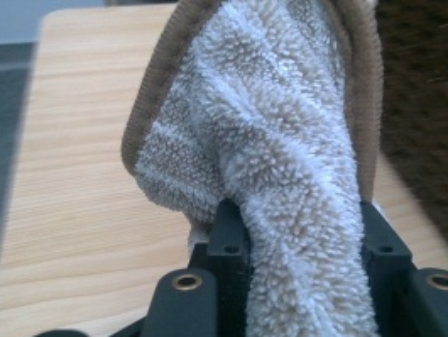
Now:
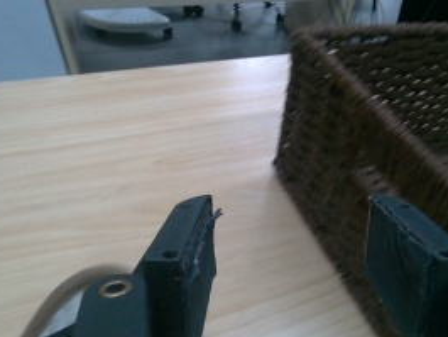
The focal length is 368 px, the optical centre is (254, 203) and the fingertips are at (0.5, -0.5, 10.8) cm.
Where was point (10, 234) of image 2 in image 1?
[91, 141]
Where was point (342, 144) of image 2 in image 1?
[439, 54]
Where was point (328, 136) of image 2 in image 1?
[422, 50]
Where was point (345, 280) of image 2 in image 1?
[423, 204]
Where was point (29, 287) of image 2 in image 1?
[113, 187]
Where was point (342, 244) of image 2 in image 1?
[424, 167]
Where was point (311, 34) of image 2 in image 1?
out of view
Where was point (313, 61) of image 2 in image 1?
out of view
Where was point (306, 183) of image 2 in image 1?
[388, 110]
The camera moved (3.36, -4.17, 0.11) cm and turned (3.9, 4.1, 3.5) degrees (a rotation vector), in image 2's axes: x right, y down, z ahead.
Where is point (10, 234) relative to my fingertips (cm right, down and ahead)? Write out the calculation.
Match in image 1: (91, 141)
Lens distortion: small
Corrected for the turn = (91, 141) rotated by (-3.9, -4.1, -3.5) degrees = (57, 176)
Disparity in y = 176 - 234 = -58 px
Pixels from centre = 176 - 203 = -27 px
Depth = (focal length * move down - pixels from centre * move ahead) / disparity = (368 * (-4.17) - (-27) * 0.11) / (-58) = (-1534.56 - (-2.97)) / (-58) = -1531.59 / (-58) = 26.4 cm
Right of the camera = (x - centre x) * depth / focal length = (10 - 254) * 26.4 / 368 = -17.5 cm
Down from the camera = (y - centre y) * depth / focal length = (234 - 203) * 26.4 / 368 = 2.2 cm
Offset = (right, down, depth) - fingertips = (-17.5, 2.2, 26.4) - (0.5, -0.5, 10.8) = (-18.0, 2.7, 15.6) cm
Between the fingers? no
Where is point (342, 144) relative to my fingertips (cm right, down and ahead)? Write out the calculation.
Match in image 1: (439, 54)
Lens distortion: small
Corrected for the turn = (439, 54) rotated by (-3.9, -4.1, -3.5) degrees = (395, 77)
Disparity in y = 77 - 144 = -67 px
Pixels from centre = 77 - 203 = -126 px
Depth = (focal length * move down - pixels from centre * move ahead) / disparity = (368 * (-4.17) - (-126) * 0.11) / (-67) = (-1534.56 - (-13.86)) / (-67) = -1520.7 / (-67) = 22.7 cm
Right of the camera = (x - centre x) * depth / focal length = (342 - 254) * 22.7 / 368 = 5.4 cm
Down from the camera = (y - centre y) * depth / focal length = (144 - 203) * 22.7 / 368 = -3.6 cm
Offset = (right, down, depth) - fingertips = (5.4, -3.6, 22.7) - (0.5, -0.5, 10.8) = (4.9, -3.1, 11.9) cm
Between the fingers? no
